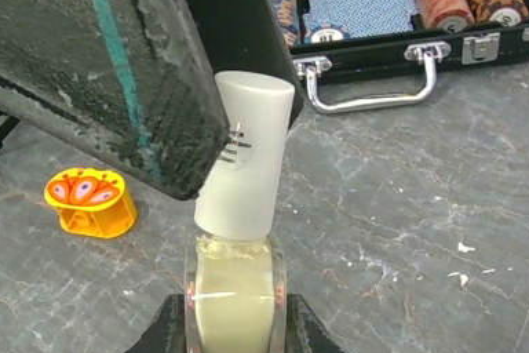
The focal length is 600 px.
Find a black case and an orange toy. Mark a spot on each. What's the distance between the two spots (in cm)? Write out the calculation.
Black case: at (478, 50), depth ≈ 47.3 cm
Orange toy: at (88, 196), depth ≈ 42.9 cm
Gap across the image ≈ 32.2 cm
Depth gap = 47.3 - 42.9 = 4.4 cm
Total distance = √(gap across the image² + depth gap²) = √(32.2² + 4.4²) = 32.5 cm
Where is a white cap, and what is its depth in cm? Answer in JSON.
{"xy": [239, 192], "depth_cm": 11.6}
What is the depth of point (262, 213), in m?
0.119
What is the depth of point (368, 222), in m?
0.416
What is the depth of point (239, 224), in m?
0.118
